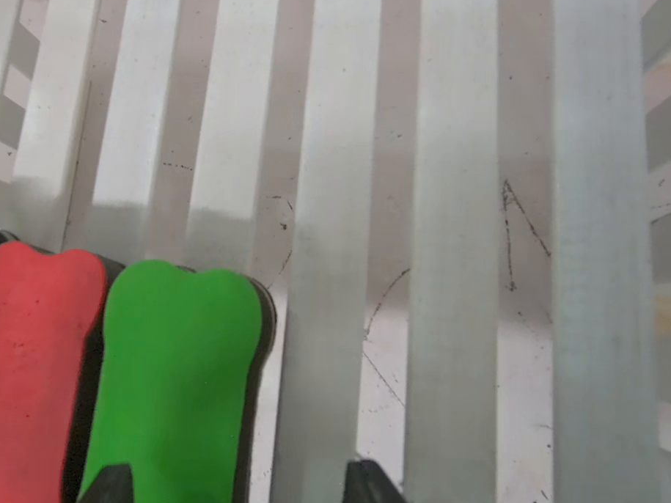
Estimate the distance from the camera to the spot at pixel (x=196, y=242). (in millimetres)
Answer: About 132mm.
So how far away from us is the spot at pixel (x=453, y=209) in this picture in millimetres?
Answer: It's 129mm away.
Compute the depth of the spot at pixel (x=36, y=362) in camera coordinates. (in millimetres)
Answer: Maybe 110mm.
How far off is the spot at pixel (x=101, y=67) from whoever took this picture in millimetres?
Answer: Looks like 149mm.
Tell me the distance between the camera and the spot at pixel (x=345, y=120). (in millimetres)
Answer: Close to 135mm.
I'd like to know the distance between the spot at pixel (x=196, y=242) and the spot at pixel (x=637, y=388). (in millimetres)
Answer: Straight line: 105mm.
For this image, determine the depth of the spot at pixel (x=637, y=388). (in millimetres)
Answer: Maybe 122mm.
